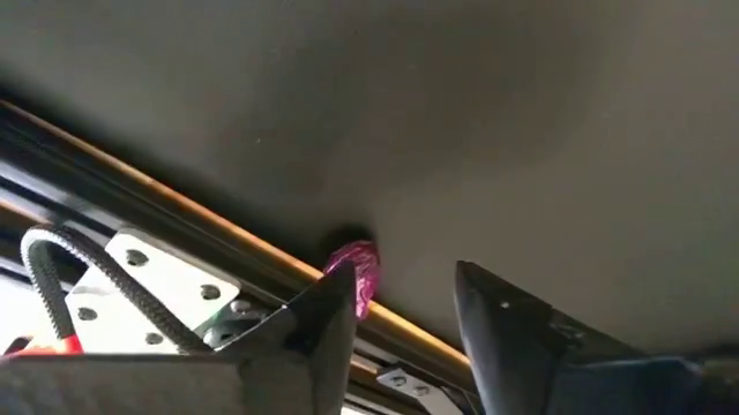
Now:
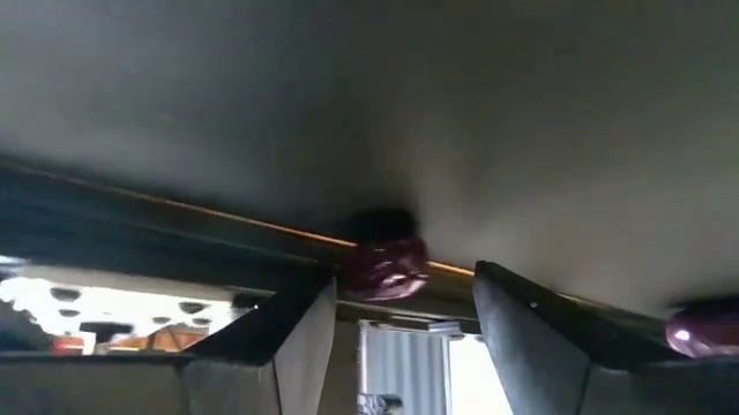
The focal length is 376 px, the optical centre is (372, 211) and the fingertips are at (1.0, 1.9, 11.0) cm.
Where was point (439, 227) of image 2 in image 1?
[387, 250]
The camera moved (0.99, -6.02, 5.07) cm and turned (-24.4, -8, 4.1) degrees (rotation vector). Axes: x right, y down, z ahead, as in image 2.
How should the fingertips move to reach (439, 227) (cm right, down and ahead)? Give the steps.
In image 1: (387, 250)
Lens distortion: small
Without the rotation = (387, 250) rotated by (24.4, 8, -4.1) degrees = (440, 81)
Shift in y = 81 − 227 = -146 px
Pixels from centre = 81 − 211 = -130 px
Depth = (focal length × move down − pixels from centre × move ahead) ÷ shift = (376 × (-6.02) − (-130) × 5.07) ÷ (-146) = (-2263.52 − (-659.1)) ÷ (-146) = -1604.42 ÷ (-146) = 11.0 cm
Right of the camera = (x − centre x) × depth ÷ focal length = (439 − 372) × 11.0 ÷ 376 = 2.0 cm
Down from the camera = (y − centre y) × depth ÷ focal length = (227 − 211) × 11.0 ÷ 376 = 0.5 cm
From the fingertips = (right, down, depth) − fingertips = (2.0, 0.5, 11.0) − (1.0, 1.9, 11.0) = (1.0, -1.4, 0.0) cm
Between the fingers? maybe
